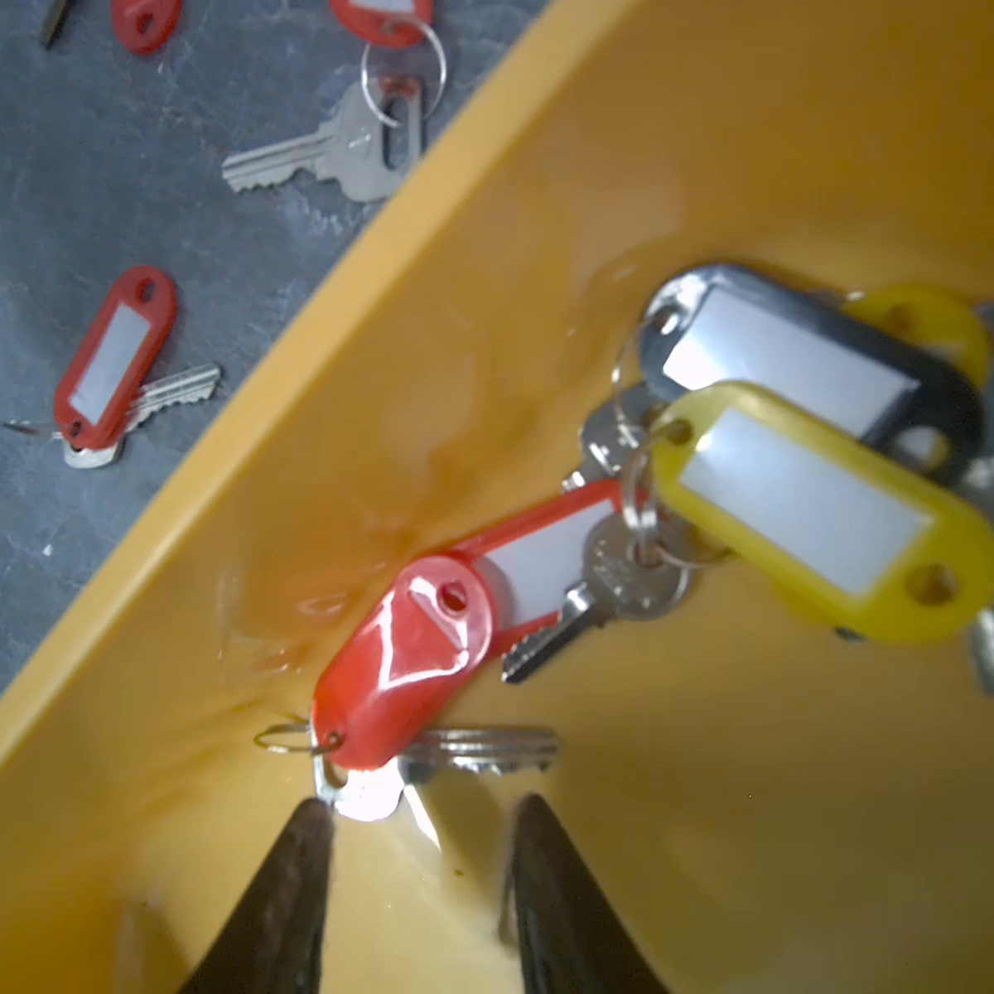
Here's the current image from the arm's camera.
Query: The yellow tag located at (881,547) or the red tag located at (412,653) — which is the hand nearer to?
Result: the red tag
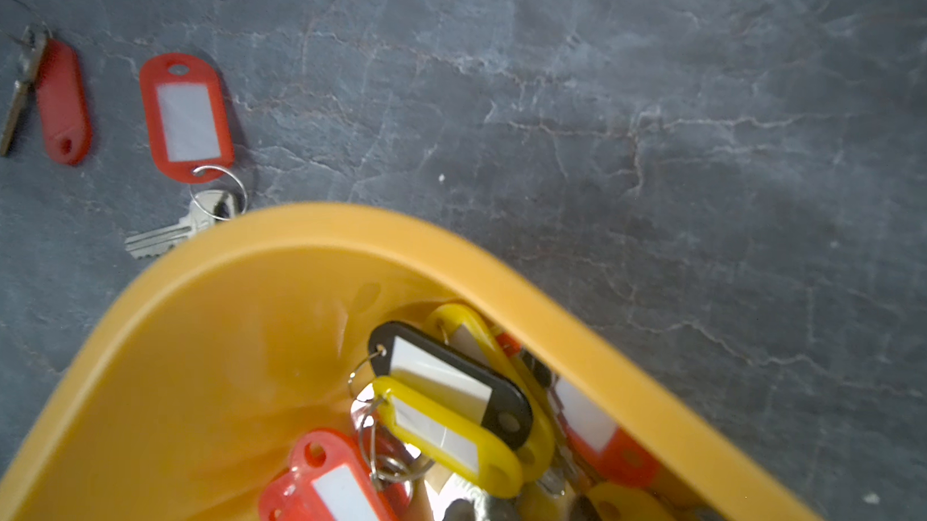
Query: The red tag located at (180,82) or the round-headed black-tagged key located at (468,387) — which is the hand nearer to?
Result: the round-headed black-tagged key
